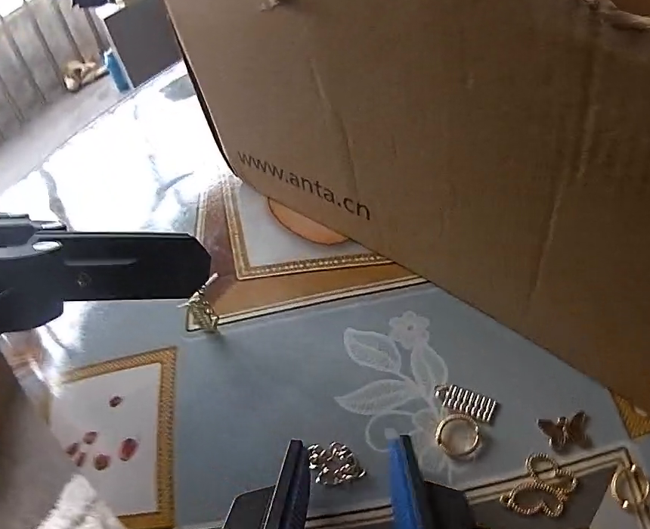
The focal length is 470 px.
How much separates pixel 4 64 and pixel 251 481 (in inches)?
102.20

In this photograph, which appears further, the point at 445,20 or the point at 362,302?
the point at 362,302

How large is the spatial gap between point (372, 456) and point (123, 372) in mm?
109

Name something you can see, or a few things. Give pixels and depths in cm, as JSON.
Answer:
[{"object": "gold butterfly", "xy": [564, 430], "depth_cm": 13.1}, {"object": "torn cardboard box", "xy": [566, 185], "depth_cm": 10.1}, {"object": "silver comb clip", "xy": [465, 403], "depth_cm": 14.5}, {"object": "small gold pendant", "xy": [202, 311], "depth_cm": 19.3}]

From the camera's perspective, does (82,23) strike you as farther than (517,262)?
Yes

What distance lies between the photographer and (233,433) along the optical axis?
151 mm

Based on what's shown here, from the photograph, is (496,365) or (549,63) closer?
(549,63)

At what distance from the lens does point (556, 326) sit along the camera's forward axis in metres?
0.14

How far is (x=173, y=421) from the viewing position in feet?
0.52

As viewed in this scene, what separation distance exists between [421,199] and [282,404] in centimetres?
8.4

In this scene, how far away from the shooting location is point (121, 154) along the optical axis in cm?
31.1

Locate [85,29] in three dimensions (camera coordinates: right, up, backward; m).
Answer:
(-1.290, 1.325, -2.057)

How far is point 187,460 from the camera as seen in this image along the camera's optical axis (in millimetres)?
147

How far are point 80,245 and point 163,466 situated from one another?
0.08 m

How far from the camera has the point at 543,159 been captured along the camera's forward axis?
0.10 meters

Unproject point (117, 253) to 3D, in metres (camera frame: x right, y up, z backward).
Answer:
(-0.063, 0.005, -0.132)

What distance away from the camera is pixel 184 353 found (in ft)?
0.59

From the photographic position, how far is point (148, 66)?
143.3 centimetres
